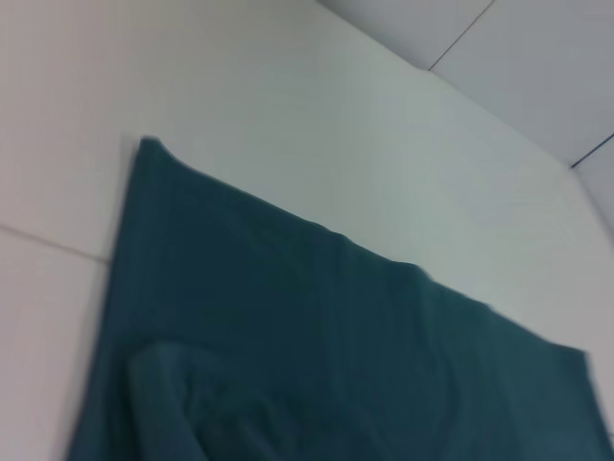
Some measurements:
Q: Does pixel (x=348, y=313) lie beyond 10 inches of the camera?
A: yes
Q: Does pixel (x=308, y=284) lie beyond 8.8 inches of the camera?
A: yes
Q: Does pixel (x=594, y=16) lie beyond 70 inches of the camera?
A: no
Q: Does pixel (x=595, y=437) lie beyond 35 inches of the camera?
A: no
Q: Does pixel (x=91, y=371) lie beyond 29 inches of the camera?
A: no
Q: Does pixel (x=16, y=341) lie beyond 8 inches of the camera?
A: yes
